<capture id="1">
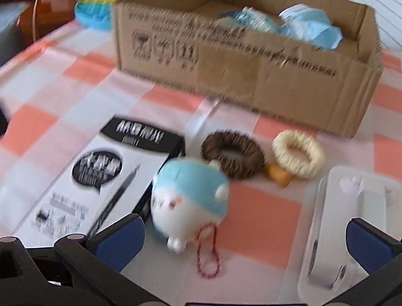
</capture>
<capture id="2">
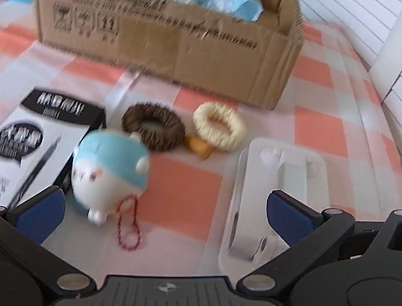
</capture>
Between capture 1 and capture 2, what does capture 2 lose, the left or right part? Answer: left
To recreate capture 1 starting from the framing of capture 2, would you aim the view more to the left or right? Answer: left
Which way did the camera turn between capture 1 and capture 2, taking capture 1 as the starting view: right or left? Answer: right
